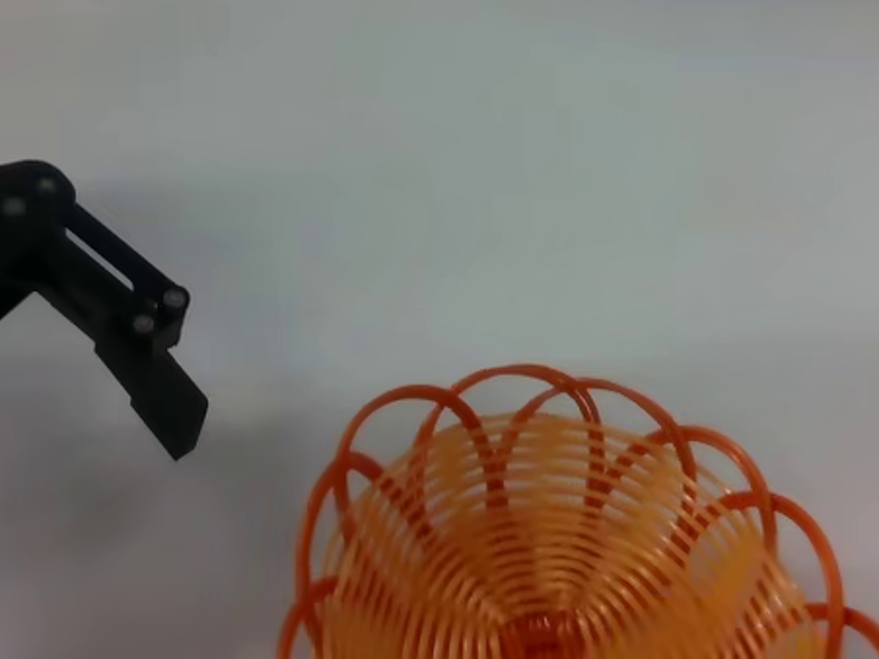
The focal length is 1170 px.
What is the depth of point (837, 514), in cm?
32.8
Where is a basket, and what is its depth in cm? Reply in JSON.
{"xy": [580, 506], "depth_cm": 30.4}
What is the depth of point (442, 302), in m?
0.399
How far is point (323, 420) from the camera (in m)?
0.359
